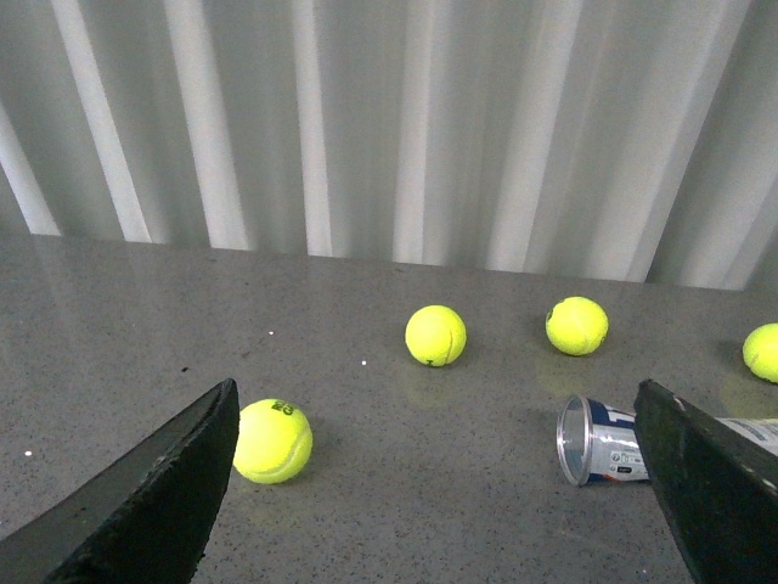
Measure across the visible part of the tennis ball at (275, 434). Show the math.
Physical span: about 6.4 cm
Endpoints: (268, 483), (280, 401)
Apparent span = sqrt((280 - 268)^2 + (483 - 401)^2) = 83 px
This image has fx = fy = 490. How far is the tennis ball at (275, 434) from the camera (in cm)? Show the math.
Distance = focal length * physical span / apparent span = 490 * 6.4 / 83 = 37.8 cm
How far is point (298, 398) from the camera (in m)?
0.492
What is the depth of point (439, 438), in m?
0.457
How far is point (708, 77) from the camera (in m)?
0.582
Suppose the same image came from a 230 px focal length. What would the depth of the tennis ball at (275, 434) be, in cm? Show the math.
Distance = focal length * physical span / apparent span = 230 * 6.4 / 83 = 17.7 cm
